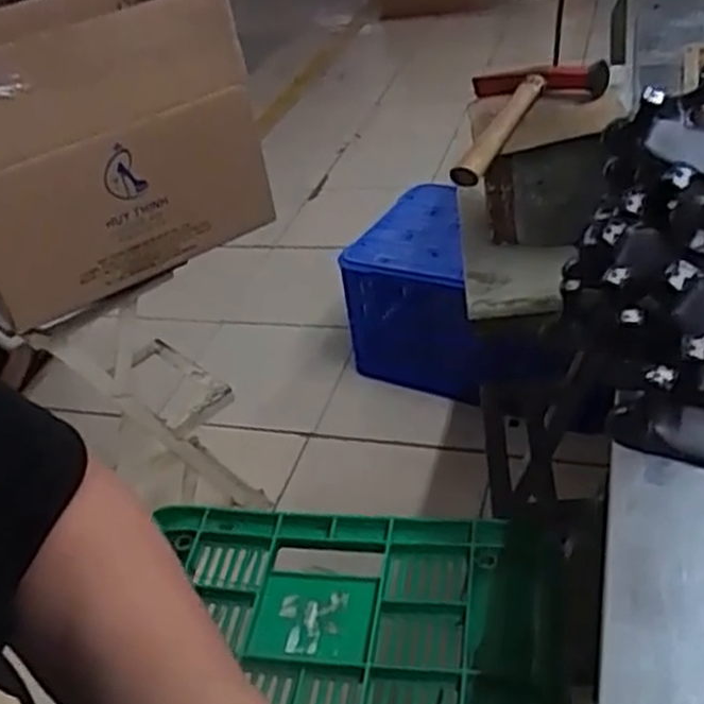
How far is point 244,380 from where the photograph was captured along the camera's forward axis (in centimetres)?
203.8

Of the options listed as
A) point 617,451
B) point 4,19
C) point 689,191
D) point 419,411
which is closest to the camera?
point 617,451

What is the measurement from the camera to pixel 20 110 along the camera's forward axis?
3.511 ft

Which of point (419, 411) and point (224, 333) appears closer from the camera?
point (419, 411)

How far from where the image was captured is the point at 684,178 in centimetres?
58.5

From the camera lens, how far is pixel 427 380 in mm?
1851

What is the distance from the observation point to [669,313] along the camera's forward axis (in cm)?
54.7

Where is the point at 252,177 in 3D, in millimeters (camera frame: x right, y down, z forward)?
(-158, -275, 1295)

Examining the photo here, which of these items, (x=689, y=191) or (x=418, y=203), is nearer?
(x=689, y=191)

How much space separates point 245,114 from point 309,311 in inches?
43.99

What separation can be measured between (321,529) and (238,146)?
68.6 cm

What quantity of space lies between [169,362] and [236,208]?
432mm

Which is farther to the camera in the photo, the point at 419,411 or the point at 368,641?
the point at 419,411

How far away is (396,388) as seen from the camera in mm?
1903

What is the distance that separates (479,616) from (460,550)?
0.066 meters

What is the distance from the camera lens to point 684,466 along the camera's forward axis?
49.8 cm

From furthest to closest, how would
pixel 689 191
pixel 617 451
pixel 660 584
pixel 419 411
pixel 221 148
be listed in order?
pixel 419 411 → pixel 221 148 → pixel 689 191 → pixel 617 451 → pixel 660 584

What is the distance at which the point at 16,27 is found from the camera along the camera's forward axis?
1.052m

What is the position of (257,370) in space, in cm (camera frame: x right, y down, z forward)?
(-23.9, 4.5, 207.5)

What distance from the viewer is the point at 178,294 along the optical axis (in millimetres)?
2365

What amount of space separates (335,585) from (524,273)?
0.399 metres

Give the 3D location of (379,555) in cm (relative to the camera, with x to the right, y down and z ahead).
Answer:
(2.5, 18.8, 77.0)

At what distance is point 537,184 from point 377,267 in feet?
2.980
